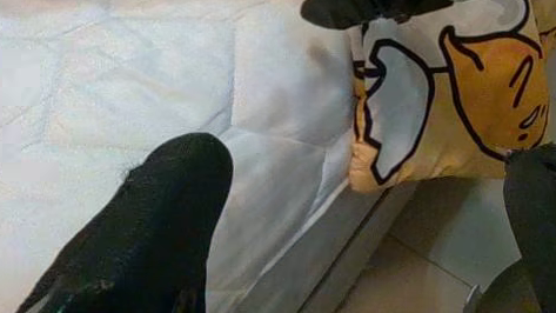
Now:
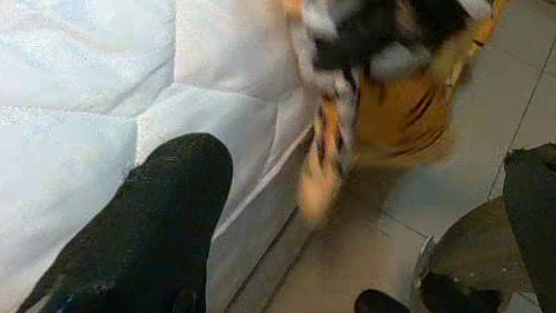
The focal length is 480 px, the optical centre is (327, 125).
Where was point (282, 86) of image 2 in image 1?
[330, 132]
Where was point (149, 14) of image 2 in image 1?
[212, 66]
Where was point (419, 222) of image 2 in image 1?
[466, 272]
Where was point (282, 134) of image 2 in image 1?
[329, 177]
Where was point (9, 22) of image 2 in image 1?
[94, 73]
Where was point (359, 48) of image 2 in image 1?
moved
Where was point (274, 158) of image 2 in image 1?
[320, 200]
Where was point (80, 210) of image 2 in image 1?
hidden
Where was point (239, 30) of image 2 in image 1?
[291, 79]
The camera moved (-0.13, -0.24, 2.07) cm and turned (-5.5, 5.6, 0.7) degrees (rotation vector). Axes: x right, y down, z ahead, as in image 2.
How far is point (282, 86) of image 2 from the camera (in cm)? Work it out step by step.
Same point in image 1: (330, 132)
Lens distortion: small
Corrected for the turn = (330, 132) rotated by (5.5, -5.6, -0.7) degrees = (283, 86)
Shift in x = 283 − 282 = 1 px, too small to triangulate
Estimated depth ≈ 36.1 cm
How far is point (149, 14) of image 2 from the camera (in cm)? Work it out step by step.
Same point in image 1: (212, 66)
Lens distortion: small
Corrected for the turn = (212, 66) rotated by (5.5, -5.6, -0.7) degrees = (158, 18)
Shift in x = 158 − 149 = 9 px, too small to triangulate
Estimated depth ≈ 30.4 cm
